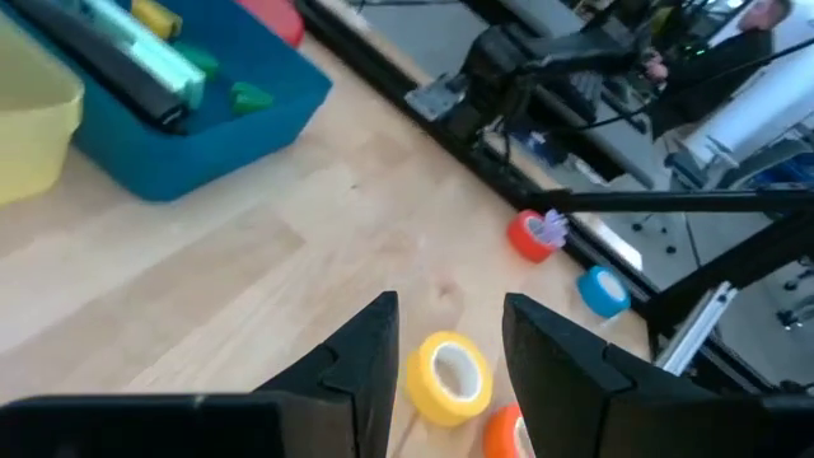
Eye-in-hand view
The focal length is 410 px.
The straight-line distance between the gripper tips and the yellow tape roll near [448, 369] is 23 cm.
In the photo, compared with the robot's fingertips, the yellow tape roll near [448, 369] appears lower.
